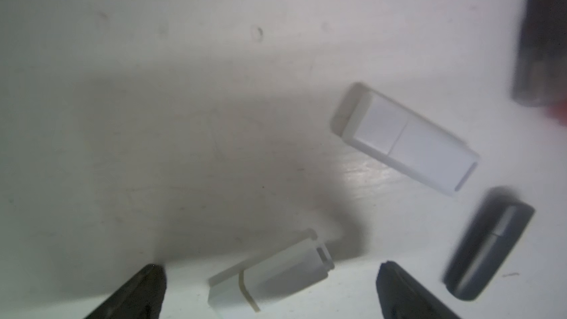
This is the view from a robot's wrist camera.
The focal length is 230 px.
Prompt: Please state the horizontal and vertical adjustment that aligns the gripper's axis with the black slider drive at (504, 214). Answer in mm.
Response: 100 to the right / 19 up

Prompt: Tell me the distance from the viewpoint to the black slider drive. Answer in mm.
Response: 97

